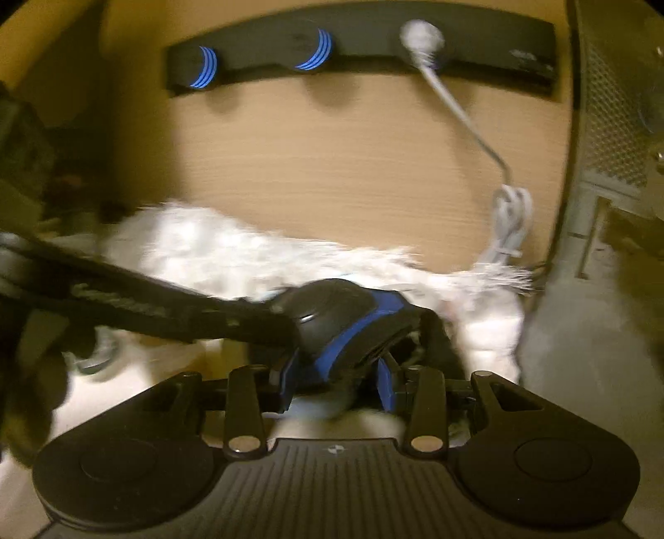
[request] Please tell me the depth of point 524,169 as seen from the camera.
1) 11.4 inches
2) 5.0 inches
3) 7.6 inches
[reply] 1
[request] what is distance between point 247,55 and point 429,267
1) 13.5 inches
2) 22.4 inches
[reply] 1
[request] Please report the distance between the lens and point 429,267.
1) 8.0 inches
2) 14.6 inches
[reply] 2
